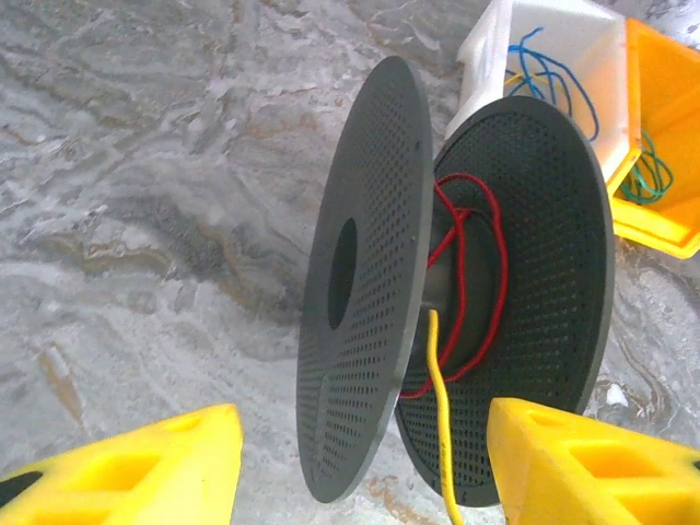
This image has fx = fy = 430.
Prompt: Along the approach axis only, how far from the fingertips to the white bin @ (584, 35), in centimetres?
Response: About 36.2 cm

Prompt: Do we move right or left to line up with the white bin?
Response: Right

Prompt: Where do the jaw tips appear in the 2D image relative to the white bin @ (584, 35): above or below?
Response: Below

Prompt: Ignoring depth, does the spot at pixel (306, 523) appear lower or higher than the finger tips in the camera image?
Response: Lower

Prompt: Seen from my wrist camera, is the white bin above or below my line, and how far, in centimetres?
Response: 9.2 cm up

